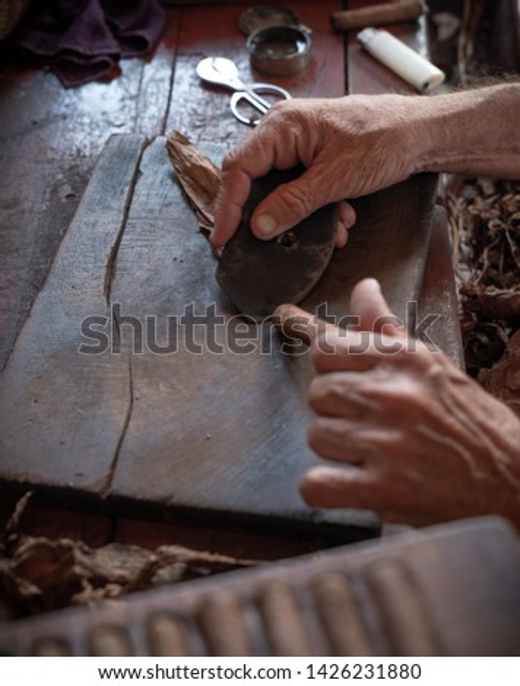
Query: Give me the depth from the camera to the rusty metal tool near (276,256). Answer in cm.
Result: 86.0
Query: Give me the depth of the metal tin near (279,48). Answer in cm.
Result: 109.3
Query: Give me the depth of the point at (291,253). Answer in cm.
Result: 86.1
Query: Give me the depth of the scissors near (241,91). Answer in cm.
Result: 105.4
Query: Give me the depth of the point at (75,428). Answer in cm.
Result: 79.6
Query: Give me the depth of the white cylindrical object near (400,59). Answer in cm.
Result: 107.7
